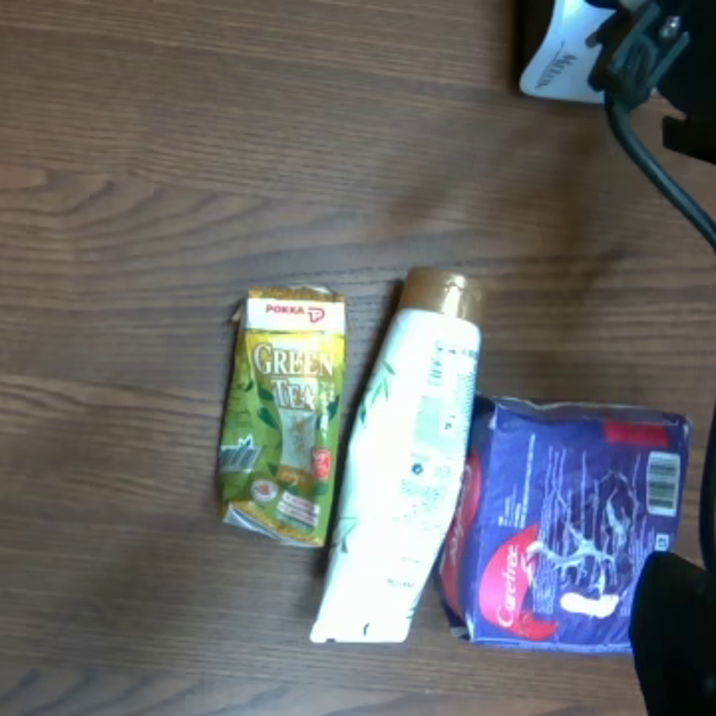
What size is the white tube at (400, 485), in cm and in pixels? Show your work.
Real span ≈ 20.6 cm
Opposite edges: (369, 640), (443, 273)
Span in pixels = √((443 - 369)² + (640 - 273)²) = 374 px
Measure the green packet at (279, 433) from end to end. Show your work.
Real span ≈ 12.8 cm
Opposite edges: (270, 535), (294, 289)
Span in pixels = √((294 - 270)² + (535 - 289)²) = 247 px
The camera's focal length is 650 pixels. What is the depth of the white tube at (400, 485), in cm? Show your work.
Distance = focal length · real span / span in pixels = 650 · 20.6 / 374 = 35.8 cm
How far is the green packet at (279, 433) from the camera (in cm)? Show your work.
Distance = focal length · real span / span in pixels = 650 · 12.8 / 247 = 33.7 cm
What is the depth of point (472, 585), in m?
0.332
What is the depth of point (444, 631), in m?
0.382
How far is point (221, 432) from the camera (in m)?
0.379
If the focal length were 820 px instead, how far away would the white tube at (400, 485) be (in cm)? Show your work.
Distance = focal length · real span / span in pixels = 820 · 20.6 / 374 = 45.2 cm
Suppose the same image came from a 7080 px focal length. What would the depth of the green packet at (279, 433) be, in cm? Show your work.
Distance = focal length · real span / span in pixels = 7080 · 12.8 / 247 = 366.9 cm
